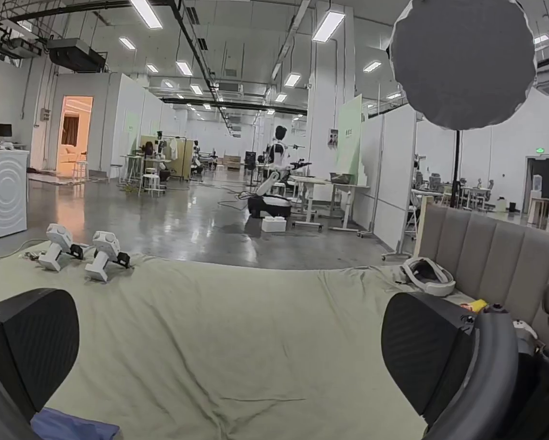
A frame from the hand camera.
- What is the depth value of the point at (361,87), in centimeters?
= 663.1
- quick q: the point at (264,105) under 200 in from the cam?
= No.
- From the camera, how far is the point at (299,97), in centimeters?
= 735.6
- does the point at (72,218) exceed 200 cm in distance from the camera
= Yes.
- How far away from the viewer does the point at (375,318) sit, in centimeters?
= 92.2
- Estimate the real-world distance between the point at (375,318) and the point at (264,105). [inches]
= 291.9
